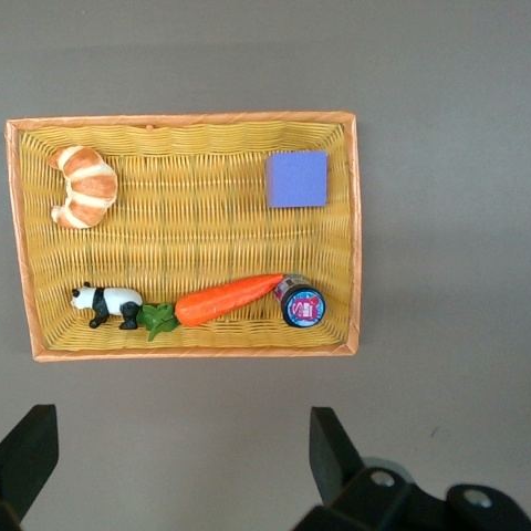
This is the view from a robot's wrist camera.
What's the sideways correction so the jaws line up with the croissant? Answer in a sentence. The horizontal offset in the image from the tool tip to the croissant is 12.7 cm left.
Homework: in the wrist camera image, how far above or below the gripper axis is the croissant? Answer in a sentence. In the gripper frame, the vertical correction needed to align with the croissant is 13.5 cm up.
if the hand moves 70 cm straight ahead, does it still fall short of the croissant
Return a boolean. False
In the wrist image, what vertical offset does the basket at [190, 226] have from the end effector's pointing axis? Answer in a sentence. In the end effector frame, the vertical misalignment between the approach axis and the basket is 8.4 cm up.
